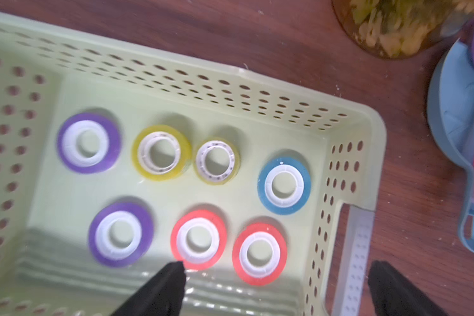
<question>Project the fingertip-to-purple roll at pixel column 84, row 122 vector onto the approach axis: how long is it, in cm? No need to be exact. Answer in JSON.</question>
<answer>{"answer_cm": 13}</answer>
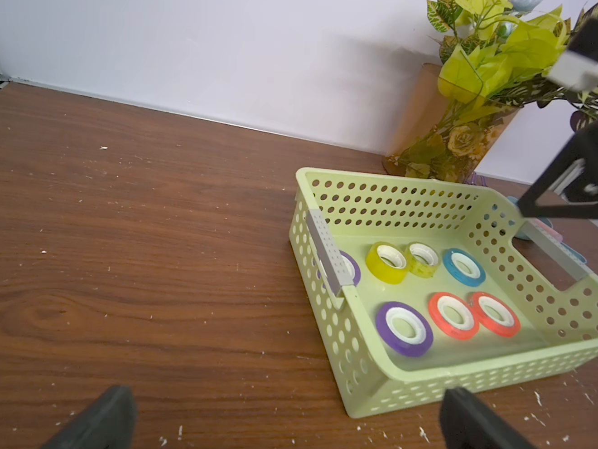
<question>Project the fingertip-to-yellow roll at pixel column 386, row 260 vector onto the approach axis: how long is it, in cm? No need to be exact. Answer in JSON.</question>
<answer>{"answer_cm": 25}</answer>
